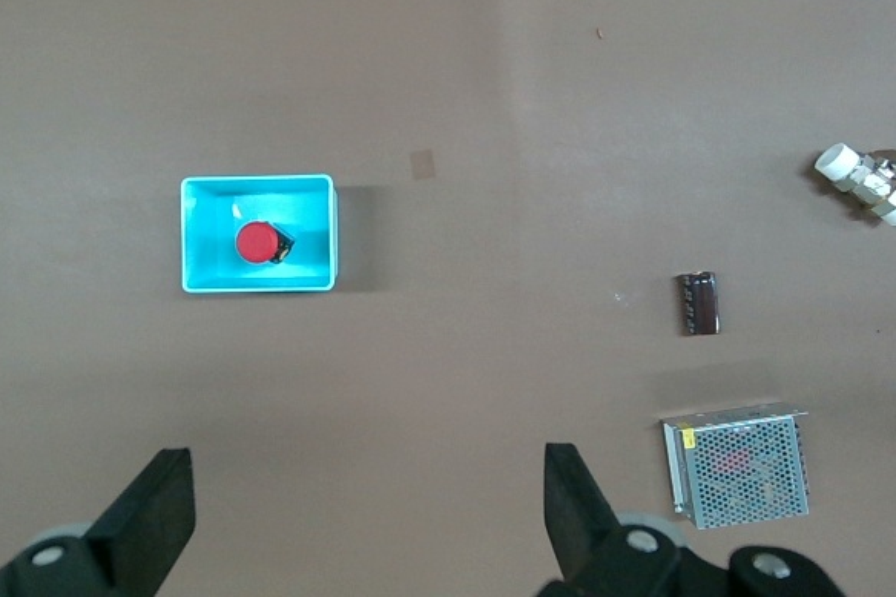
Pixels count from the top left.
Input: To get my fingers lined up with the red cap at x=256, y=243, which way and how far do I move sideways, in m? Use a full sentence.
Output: The left-right offset of the red cap at x=256, y=243 with respect to the end effector is 0.131 metres left.
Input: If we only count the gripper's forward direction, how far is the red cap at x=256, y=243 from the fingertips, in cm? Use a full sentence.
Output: The along-axis distance from the fingertips to the red cap at x=256, y=243 works out to 38.5 centimetres.
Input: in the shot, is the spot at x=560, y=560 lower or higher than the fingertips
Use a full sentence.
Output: In the shot, the spot at x=560, y=560 appears lower than the fingertips.
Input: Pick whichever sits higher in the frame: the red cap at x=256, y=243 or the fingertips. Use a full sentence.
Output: In the frame, the red cap at x=256, y=243 appears higher than the fingertips.
